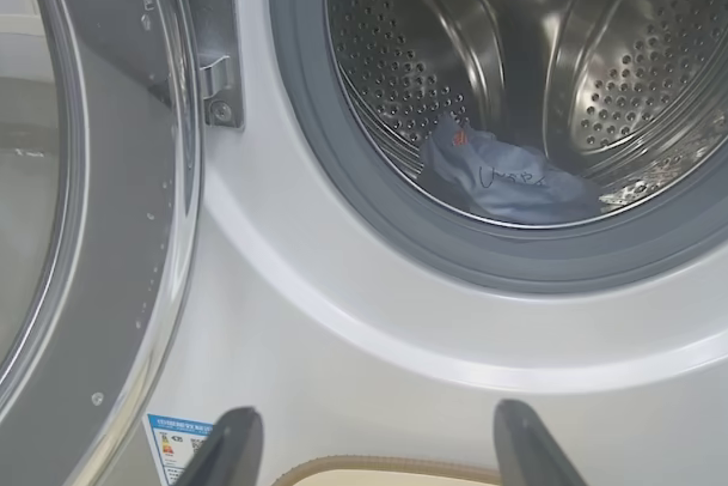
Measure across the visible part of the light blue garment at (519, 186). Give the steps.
Real size ≈ 14.7 cm
Edges: (424, 146), (590, 216)
Apparent size = √((590 − 424)² + (216 − 146)²) = 180 px
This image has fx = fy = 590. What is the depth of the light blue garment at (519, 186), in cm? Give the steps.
Distance from the camera = focal length × real size ÷ apparent size = 590 × 14.7 ÷ 180 = 48.2 cm
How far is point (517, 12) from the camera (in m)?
0.597
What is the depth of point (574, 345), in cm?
42.4
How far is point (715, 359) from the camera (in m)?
0.404
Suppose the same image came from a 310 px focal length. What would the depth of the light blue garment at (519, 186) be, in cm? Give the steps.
Distance from the camera = focal length × real size ÷ apparent size = 310 × 14.7 ÷ 180 = 25.3 cm
